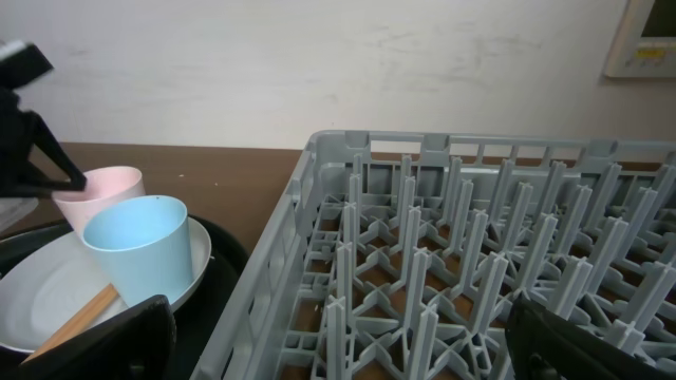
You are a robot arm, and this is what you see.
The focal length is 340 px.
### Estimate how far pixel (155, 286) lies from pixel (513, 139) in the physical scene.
~0.403 m

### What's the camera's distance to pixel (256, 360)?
~0.208 m

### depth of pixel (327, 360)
~0.228 m

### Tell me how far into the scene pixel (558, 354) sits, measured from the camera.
~0.072 m

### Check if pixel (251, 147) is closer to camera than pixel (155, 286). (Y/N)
N

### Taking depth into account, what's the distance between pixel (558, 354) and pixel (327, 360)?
~0.182 m

